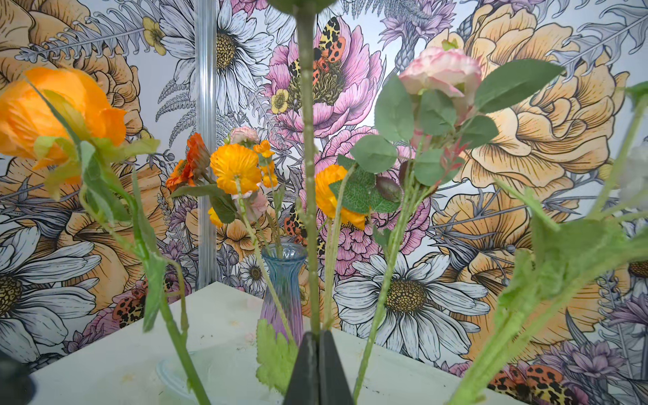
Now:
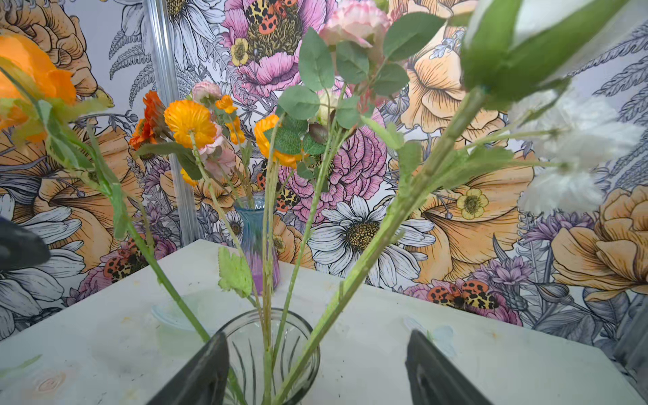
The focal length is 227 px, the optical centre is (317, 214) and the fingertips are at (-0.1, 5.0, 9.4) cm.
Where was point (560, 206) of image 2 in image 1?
out of view
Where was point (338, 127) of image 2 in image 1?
[415, 183]
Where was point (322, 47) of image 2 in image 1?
[404, 95]
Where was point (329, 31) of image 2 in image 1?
[410, 79]
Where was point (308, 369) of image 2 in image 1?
out of view
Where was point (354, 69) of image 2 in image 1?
[438, 119]
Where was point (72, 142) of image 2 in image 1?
[112, 188]
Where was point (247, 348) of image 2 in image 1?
out of view
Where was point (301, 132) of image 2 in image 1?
[368, 186]
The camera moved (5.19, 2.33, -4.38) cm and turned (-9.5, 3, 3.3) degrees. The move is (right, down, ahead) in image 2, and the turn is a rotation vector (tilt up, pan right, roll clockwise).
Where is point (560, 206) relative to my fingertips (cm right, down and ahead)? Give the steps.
In image 1: out of view, so can't triangulate
Depth ≈ 17.7 cm
Right of the camera = (x − centre x) × depth / focal length = (560 − 317) × 17.7 / 227 = 18.9 cm
Down from the camera = (y − centre y) × depth / focal length = (206 − 214) × 17.7 / 227 = -0.6 cm
From the fingertips = (right, down, depth) − fingertips = (18.9, -0.6, 17.7) − (-0.1, 5.0, 9.4) = (19.0, -5.6, 8.3) cm
Would the fingertips close on that exact spot? no
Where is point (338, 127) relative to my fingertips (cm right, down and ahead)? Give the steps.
In image 1: (415, 183)
Lens distortion: small
With the camera's turn undone = (415, 183) rotated by (9.5, -3, -3.3) degrees = (402, 139)
Disparity in x = 402 − 338 = 64 px
Pixels from centre = 402 − 317 = 85 px
Depth = (focal length × move right − pixels from centre × move ahead) / disparity = (227 × 5.19 − 85 × (-4.38)) / 64 = (1178.13 − (-372.3)) / 64 = 1550.43 / 64 = 24.2 cm
Right of the camera ≈ 2.2 cm
Down from the camera ≈ -8.7 cm
From the fingertips = (right, down, depth) − fingertips = (2.2, -8.7, 24.2) − (-0.1, 5.0, 9.4) = (2.3, -13.7, 14.8) cm
Would the fingertips close on that exact spot? no
